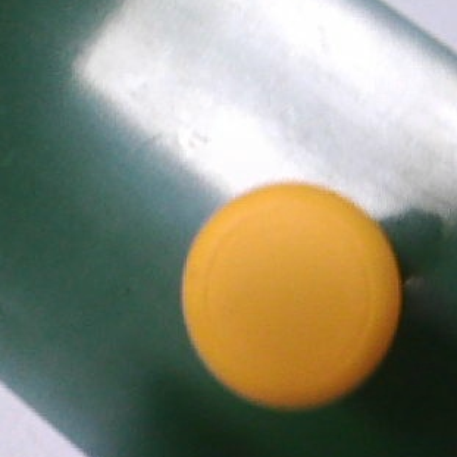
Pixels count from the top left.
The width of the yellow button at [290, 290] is 4 centimeters.
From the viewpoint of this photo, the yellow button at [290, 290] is 12 centimeters away.
